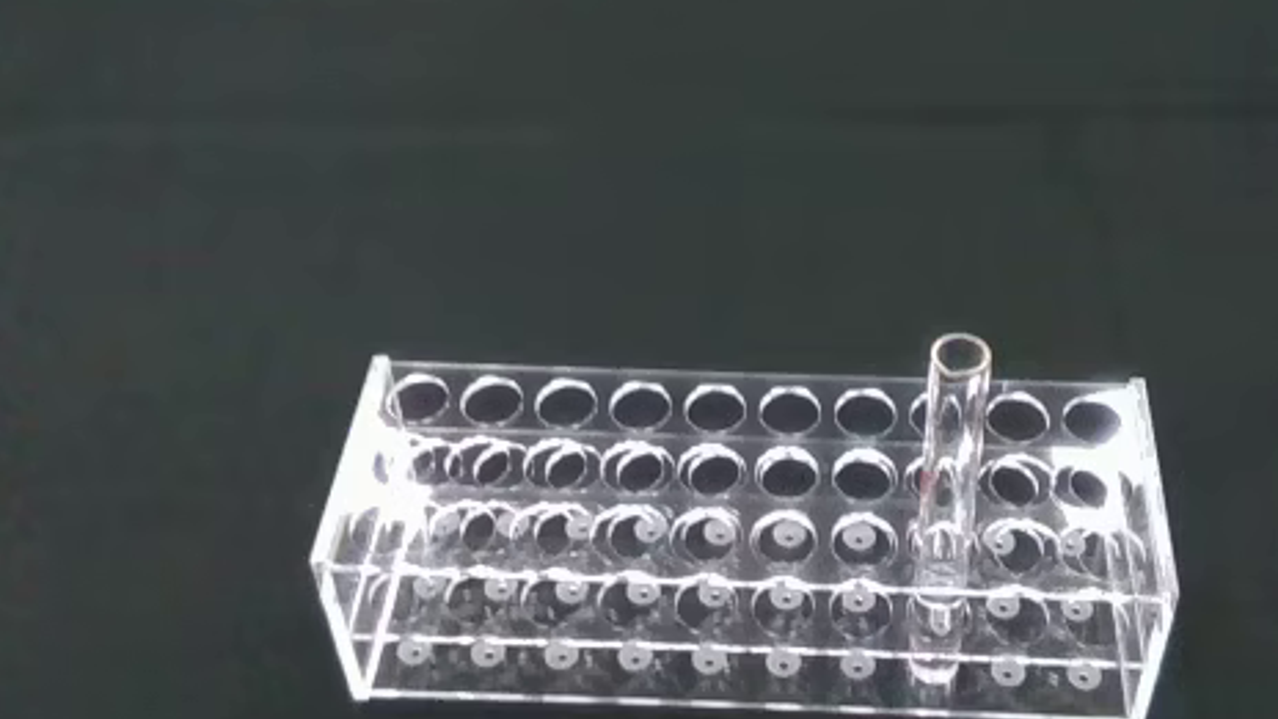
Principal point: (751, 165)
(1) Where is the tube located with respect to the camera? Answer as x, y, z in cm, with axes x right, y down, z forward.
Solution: 5.6, 8.6, 47.4
